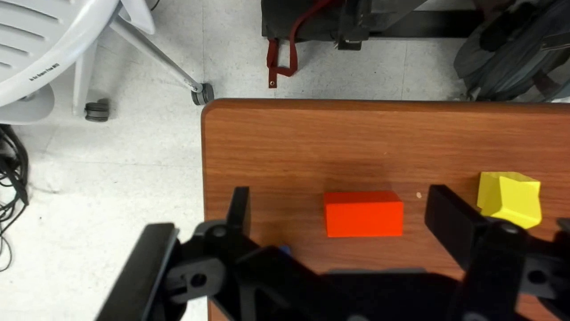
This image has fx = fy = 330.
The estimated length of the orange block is 6 centimetres.
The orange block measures 4 centimetres across.
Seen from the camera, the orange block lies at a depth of 26 centimetres.
